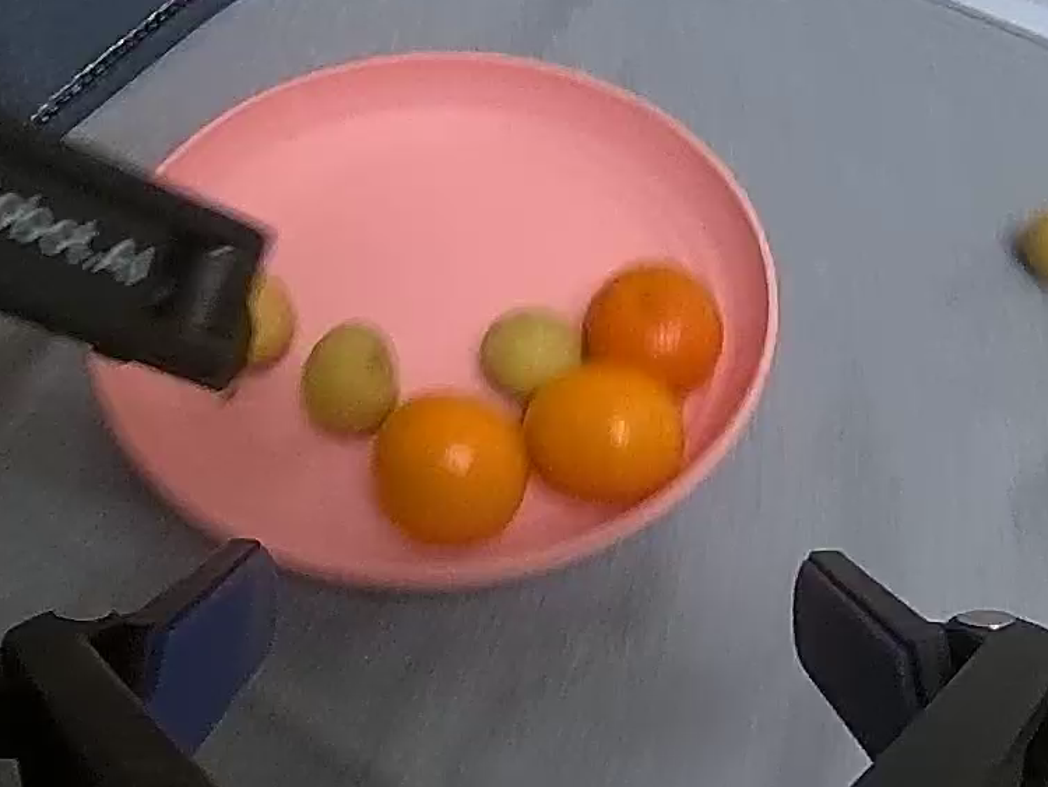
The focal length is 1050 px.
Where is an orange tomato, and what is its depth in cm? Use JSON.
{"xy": [604, 431], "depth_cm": 25.3}
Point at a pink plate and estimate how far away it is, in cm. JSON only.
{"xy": [425, 197], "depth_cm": 33.7}
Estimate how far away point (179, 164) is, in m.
0.321
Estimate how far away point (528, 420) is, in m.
0.264
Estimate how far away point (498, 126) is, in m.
0.354
